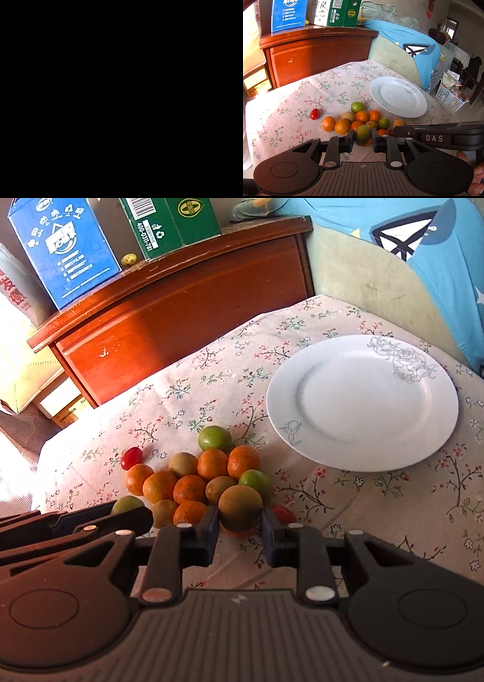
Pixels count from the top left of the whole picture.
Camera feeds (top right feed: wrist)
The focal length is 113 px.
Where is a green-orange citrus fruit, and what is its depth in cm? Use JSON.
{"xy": [362, 135], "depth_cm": 13.7}
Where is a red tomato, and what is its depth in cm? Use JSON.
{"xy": [314, 114], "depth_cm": 23.3}
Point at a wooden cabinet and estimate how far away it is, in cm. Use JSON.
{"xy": [318, 51], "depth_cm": 33.4}
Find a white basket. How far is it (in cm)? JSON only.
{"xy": [451, 96], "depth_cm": 97.6}
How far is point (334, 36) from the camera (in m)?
0.34
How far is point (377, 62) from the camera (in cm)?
51.7
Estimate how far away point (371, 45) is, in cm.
51.4
